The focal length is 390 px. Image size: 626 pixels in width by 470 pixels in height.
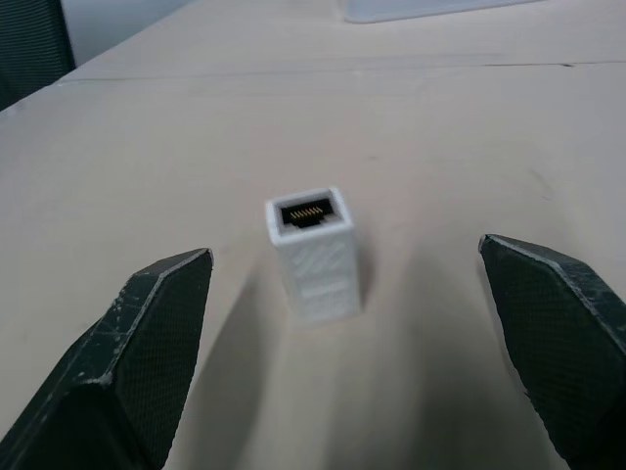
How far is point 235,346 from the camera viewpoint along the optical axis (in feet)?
0.320

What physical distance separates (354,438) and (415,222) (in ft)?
0.225

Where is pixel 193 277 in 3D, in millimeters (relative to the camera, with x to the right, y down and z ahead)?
(-29, 10, 92)

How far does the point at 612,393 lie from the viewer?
2.22 inches

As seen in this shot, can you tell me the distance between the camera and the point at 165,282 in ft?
0.249

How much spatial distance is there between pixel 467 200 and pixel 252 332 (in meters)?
0.082

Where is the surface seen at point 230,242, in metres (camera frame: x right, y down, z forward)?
(-0.027, 0.002, 0.127)

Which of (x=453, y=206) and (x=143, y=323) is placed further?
(x=453, y=206)

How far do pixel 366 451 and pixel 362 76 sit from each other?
19.3cm

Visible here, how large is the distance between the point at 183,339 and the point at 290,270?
28 millimetres

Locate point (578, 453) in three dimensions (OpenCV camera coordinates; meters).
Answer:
(0.045, 0.037, 0.064)

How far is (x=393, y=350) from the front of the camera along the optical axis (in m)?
0.093

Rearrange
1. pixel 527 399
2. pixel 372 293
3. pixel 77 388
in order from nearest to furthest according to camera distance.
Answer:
pixel 77 388
pixel 527 399
pixel 372 293

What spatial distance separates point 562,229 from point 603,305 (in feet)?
0.192

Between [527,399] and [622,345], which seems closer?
[622,345]

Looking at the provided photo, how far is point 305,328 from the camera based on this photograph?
101 millimetres

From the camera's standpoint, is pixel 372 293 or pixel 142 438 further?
pixel 372 293

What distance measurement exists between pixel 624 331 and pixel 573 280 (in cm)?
1.2

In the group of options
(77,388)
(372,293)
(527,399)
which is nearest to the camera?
(77,388)

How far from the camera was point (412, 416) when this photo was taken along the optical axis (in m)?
0.081

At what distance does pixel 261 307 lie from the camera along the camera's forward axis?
0.349 feet

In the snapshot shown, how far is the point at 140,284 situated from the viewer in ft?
0.242

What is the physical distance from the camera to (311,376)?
9.0 centimetres
